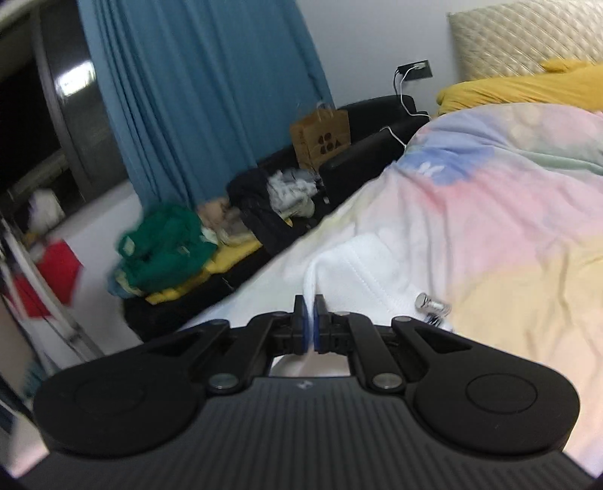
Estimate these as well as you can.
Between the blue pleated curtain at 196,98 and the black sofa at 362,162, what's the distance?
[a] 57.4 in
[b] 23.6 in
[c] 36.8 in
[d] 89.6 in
[c] 36.8 in
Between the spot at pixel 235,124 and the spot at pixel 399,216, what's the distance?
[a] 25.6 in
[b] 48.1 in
[b] 48.1 in
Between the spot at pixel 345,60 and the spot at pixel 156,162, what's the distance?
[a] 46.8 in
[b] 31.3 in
[a] 46.8 in
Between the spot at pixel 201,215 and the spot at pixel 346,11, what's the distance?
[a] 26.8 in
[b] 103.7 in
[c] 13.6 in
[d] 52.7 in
[d] 52.7 in
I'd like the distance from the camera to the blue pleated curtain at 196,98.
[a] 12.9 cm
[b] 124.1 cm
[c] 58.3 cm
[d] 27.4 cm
[b] 124.1 cm
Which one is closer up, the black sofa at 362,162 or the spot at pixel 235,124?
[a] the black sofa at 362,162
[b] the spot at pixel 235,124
[a] the black sofa at 362,162
